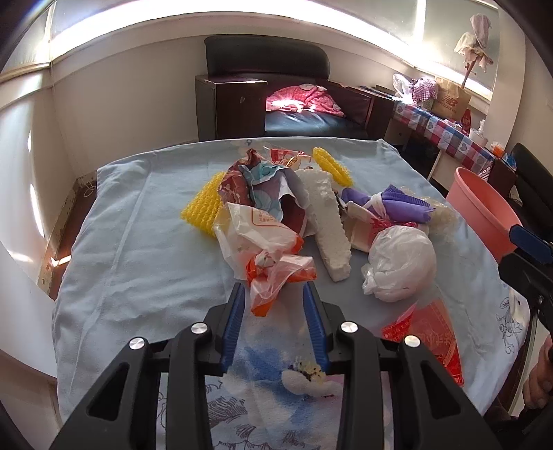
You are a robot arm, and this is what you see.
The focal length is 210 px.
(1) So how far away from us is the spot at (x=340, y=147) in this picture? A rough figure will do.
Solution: Approx. 0.33 metres.
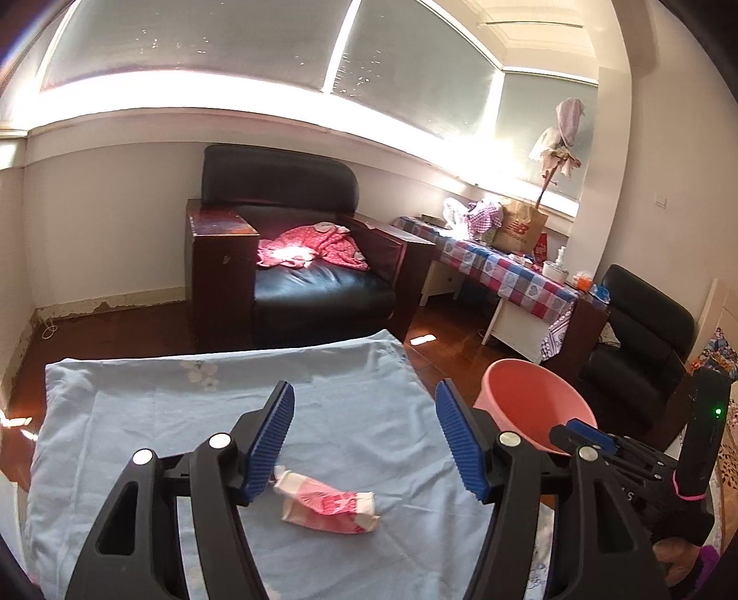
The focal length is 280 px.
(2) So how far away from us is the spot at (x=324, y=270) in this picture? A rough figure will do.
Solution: Approx. 1.07 metres.
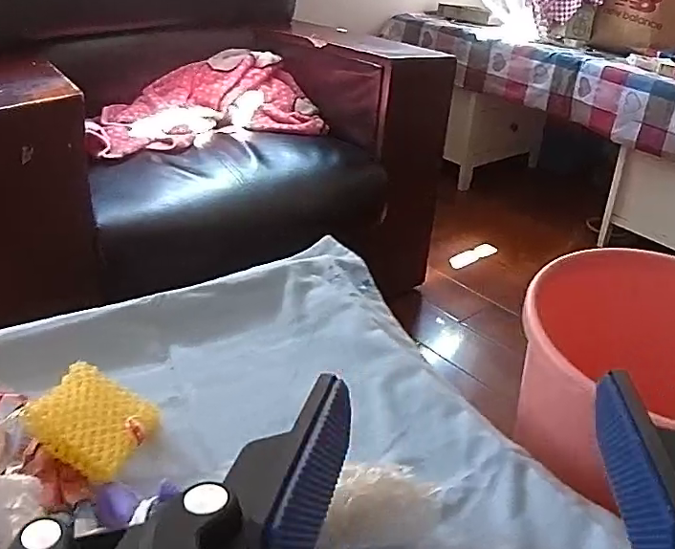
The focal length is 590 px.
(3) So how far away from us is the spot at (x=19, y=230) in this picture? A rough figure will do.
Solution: Approx. 0.73 metres.
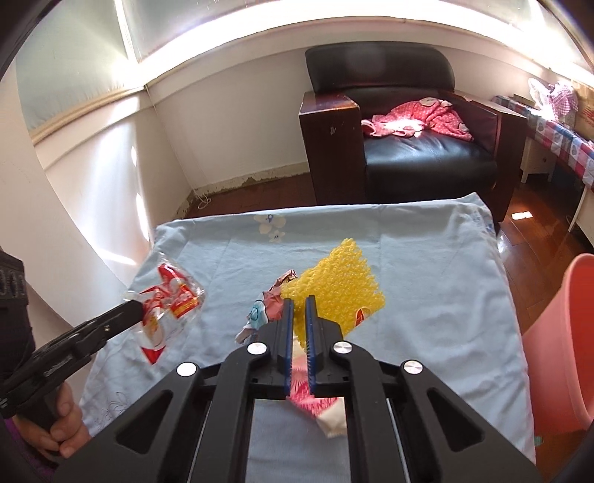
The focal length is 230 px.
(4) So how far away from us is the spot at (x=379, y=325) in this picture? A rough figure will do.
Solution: Approx. 0.19 metres.
